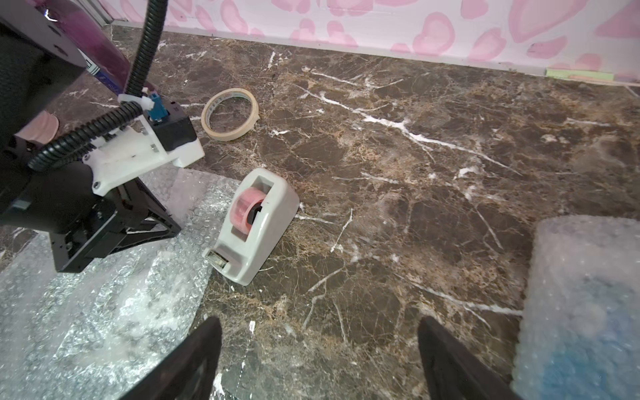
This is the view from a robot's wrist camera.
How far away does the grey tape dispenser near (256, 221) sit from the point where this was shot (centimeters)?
23.8cm

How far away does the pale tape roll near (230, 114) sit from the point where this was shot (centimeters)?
36.3cm

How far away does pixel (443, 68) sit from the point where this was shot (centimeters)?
33.4cm

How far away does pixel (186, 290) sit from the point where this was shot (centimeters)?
26.6cm

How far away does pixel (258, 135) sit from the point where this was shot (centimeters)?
33.8cm

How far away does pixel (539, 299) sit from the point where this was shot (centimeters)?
19.0cm

